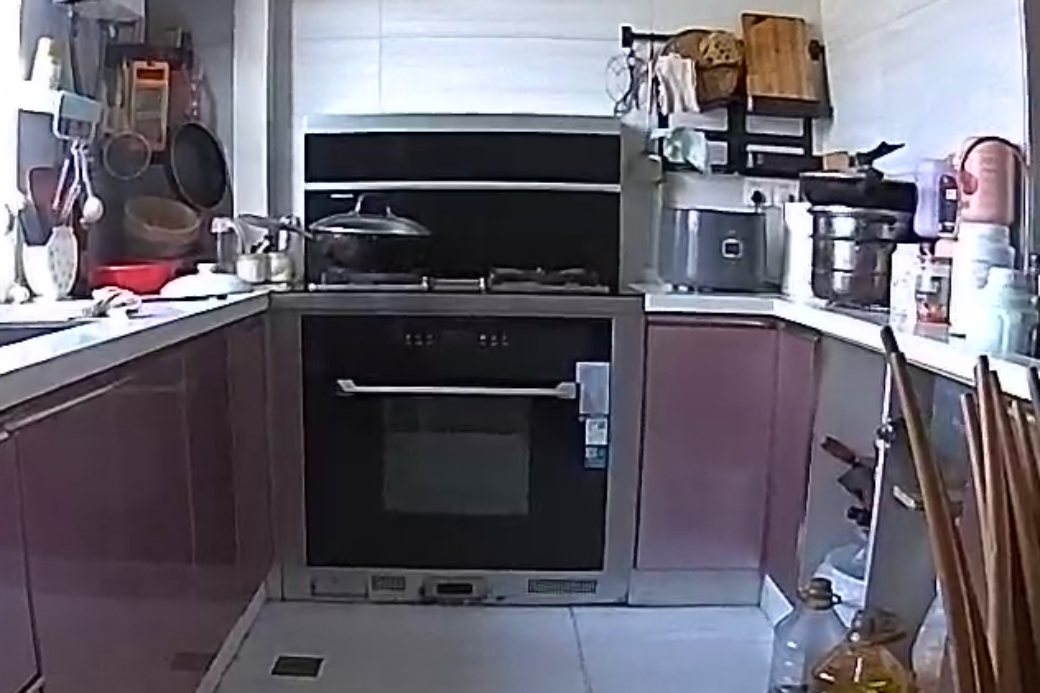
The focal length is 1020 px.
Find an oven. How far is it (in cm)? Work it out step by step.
Pixel: (455, 460)
Edges: (289, 444), (636, 450)
Size in the image = √((636 - 289)² + (450 - 444)²) = 347 px
Real size ≈ 85.9 cm
Distance from the camera = focal length · real size / size in the image = 1020 · 85.9 / 347 = 252.5 cm
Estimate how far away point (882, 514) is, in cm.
177.4
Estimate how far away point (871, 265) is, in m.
2.070
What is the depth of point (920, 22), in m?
2.051
